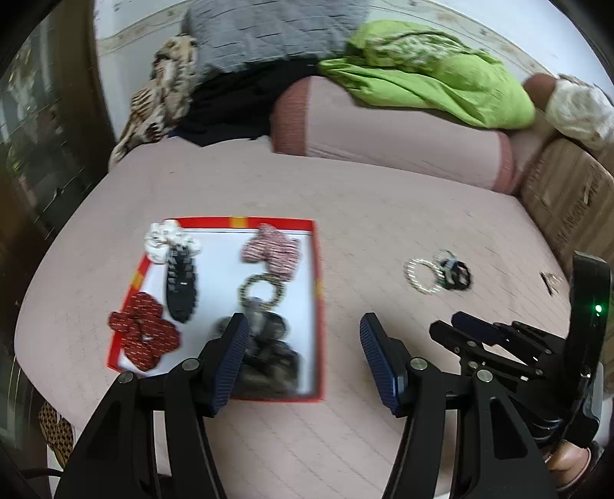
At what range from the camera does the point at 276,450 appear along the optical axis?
0.184 metres

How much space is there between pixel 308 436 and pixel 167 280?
9.82 inches

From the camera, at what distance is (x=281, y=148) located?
1.997 ft

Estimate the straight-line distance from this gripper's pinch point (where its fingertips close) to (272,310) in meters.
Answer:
0.166

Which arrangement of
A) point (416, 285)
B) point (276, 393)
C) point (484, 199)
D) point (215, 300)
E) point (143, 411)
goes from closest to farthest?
1. point (143, 411)
2. point (276, 393)
3. point (215, 300)
4. point (416, 285)
5. point (484, 199)

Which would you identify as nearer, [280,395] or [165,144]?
[280,395]

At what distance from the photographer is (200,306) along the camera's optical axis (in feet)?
0.930

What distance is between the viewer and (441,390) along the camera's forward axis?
5.9 cm

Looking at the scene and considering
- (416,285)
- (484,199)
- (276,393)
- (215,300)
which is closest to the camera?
(276,393)

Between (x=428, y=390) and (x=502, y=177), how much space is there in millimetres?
838

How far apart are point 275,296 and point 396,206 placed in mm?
318

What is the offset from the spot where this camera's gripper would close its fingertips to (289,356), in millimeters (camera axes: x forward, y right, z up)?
(85, -16, -61)

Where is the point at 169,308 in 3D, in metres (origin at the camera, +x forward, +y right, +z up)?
(0.246, -0.163, -0.061)

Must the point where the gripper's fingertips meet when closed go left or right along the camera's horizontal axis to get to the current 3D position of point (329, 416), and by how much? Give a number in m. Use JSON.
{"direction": "right", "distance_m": 0.026}

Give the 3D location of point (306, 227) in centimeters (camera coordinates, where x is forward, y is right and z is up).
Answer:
(37.6, 0.1, 4.8)

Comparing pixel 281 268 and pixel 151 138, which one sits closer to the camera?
pixel 281 268

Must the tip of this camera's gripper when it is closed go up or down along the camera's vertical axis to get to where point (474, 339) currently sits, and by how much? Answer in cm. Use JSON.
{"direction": "down", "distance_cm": 2.8}

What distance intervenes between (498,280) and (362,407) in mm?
357

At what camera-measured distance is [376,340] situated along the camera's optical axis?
3.59 inches

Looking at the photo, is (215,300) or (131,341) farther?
(215,300)

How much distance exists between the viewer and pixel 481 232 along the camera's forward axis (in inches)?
16.83

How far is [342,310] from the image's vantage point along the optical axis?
0.305 m

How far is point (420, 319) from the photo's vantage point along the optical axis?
29.8 centimetres

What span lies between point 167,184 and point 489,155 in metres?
0.911

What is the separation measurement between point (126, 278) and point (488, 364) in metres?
0.461

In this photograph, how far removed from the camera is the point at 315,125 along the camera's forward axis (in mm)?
550

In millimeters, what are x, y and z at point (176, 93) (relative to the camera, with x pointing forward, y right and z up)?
(522, -401, 510)
